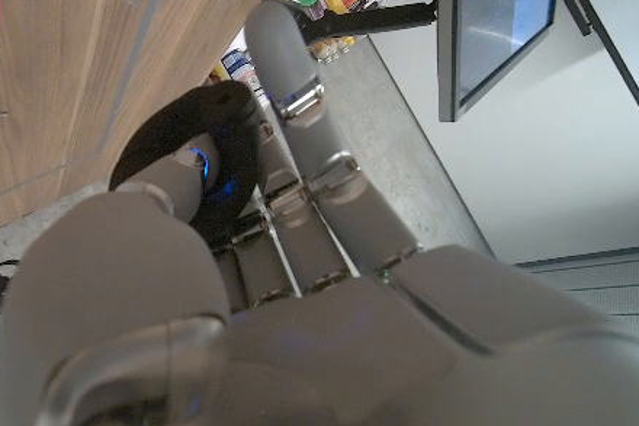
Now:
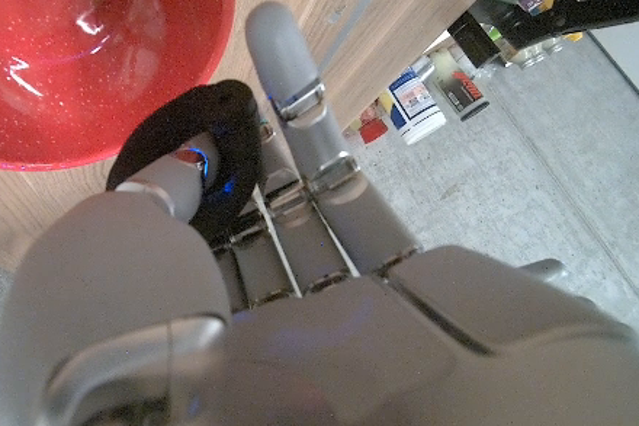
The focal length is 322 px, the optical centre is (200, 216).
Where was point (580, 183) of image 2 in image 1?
[364, 153]
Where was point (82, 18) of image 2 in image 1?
out of view
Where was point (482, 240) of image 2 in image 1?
hidden
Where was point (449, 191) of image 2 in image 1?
hidden
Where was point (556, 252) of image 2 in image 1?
hidden
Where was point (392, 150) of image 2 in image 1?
hidden
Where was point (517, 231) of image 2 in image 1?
hidden
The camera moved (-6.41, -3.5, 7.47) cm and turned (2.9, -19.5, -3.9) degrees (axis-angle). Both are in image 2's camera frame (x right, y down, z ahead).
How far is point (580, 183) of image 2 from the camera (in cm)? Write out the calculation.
Same point in image 1: (364, 153)
Lens distortion: small
Without the rotation = (364, 153) rotated by (-2.9, 19.5, 3.9) degrees = (542, 173)
Shift in x = 542 - 580 = -38 px
Pixels from centre = 542 - 200 = 342 px
Depth = (focal length * move right - pixels from centre * move ahead) / shift = (322 * (-6.41) - 342 * 7.47) / (-38) = (-2064.02 - 2554.74) / (-38) = -4618.76 / (-38) = 121.5 cm
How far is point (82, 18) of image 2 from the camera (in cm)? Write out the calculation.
Same point in image 1: out of view, so can't triangulate
Depth by eye ~ 19.1 cm
